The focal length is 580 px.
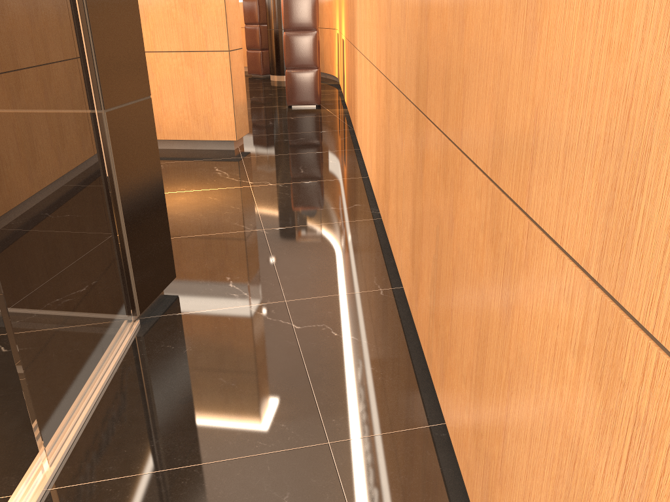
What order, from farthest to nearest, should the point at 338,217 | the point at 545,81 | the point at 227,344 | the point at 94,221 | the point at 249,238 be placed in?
the point at 338,217, the point at 249,238, the point at 227,344, the point at 94,221, the point at 545,81

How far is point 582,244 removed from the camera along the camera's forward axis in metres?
0.79

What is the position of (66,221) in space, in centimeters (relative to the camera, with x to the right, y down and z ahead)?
(-88, -10, 190)

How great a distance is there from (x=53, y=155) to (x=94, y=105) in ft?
1.39

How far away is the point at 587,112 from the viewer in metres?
0.77

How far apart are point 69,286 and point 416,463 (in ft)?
4.09

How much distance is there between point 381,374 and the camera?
7.15ft

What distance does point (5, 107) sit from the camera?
1.55 m

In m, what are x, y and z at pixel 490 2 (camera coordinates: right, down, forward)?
(0.32, -0.51, 1.18)

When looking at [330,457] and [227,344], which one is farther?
[227,344]

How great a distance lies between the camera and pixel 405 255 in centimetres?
250

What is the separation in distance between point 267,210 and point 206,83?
2.12m

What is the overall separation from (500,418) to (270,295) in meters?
1.74

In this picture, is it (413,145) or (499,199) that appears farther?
(413,145)

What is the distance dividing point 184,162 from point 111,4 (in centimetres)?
316

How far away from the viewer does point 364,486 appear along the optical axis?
1.67 meters

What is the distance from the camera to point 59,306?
1834mm

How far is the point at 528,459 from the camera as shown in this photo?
104 centimetres

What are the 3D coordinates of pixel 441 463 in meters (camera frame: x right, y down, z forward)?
(0.32, 0.64, 1.75)

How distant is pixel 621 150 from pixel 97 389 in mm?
1946

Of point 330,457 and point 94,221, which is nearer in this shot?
point 330,457

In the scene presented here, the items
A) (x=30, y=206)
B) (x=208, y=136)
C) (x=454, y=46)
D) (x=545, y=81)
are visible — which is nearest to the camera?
(x=545, y=81)

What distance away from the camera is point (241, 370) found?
2220 millimetres
